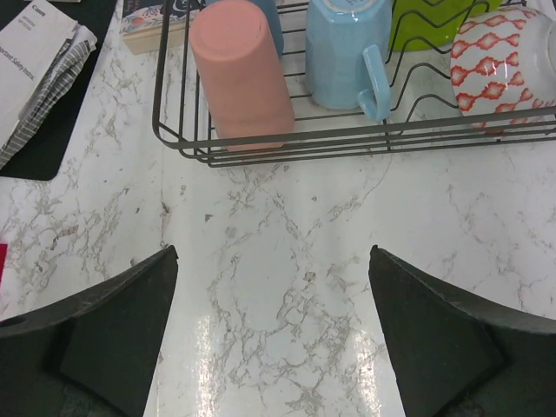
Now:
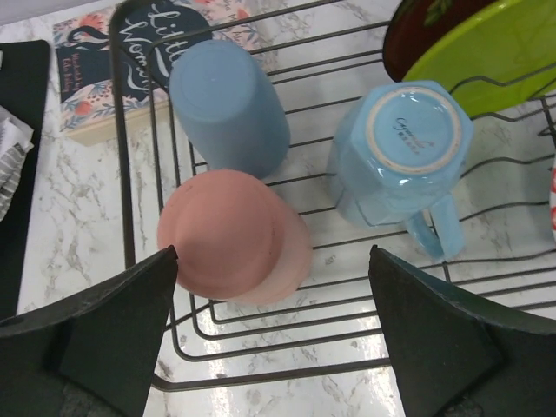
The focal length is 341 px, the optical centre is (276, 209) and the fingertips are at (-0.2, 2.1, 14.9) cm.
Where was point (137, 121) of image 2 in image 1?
[175, 35]
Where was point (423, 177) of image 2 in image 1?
[353, 15]
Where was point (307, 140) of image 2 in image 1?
[295, 50]
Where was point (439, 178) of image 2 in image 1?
[363, 17]
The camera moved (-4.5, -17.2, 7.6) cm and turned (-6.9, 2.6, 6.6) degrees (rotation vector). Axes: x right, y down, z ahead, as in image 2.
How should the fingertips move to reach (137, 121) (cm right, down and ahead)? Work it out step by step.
In image 1: (175, 35)
Lens distortion: small
Corrected for the turn = (175, 35) rotated by (6.9, -2.6, -6.6) degrees = (126, -9)
Disparity in y = -9 − 121 = -130 px
Pixels from centre = -9 − 209 = -218 px
Depth = (focal length × move down − pixels from centre × move ahead) / disparity = (341 × (-17.2) − (-218) × 7.6) / (-130) = (-5865.2 − (-1656.8)) / (-130) = -4208.4 / (-130) = 32.4 cm
Right of the camera ≈ -13.3 cm
Down from the camera ≈ -8.5 cm
From the fingertips = (right, down, depth) − fingertips = (-13.3, -8.5, 32.4) − (-0.2, 2.1, 14.9) = (-13.1, -10.6, 17.5) cm
Between the fingers? no
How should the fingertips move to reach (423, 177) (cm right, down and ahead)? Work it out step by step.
In image 1: (353, 15)
Lens distortion: small
Corrected for the turn = (353, 15) rotated by (6.9, -2.6, -6.6) degrees = (316, -49)
Disparity in y = -49 − 177 = -226 px
Pixels from centre = -49 − 209 = -258 px
Depth = (focal length × move down − pixels from centre × move ahead) / disparity = (341 × (-17.2) − (-258) × 7.6) / (-226) = (-5865.2 − (-1960.8)) / (-226) = -3904.4 / (-226) = 17.3 cm
Right of the camera = (x − centre x) × depth / focal length = (423 − 276) × 17.3 / 341 = 7.5 cm
Down from the camera = (y − centre y) × depth / focal length = (177 − 209) × 17.3 / 341 = -1.6 cm
From the fingertips = (right, down, depth) − fingertips = (7.5, -1.6, 17.3) − (-0.2, 2.1, 14.9) = (7.7, -3.7, 2.4) cm
Between the fingers? no
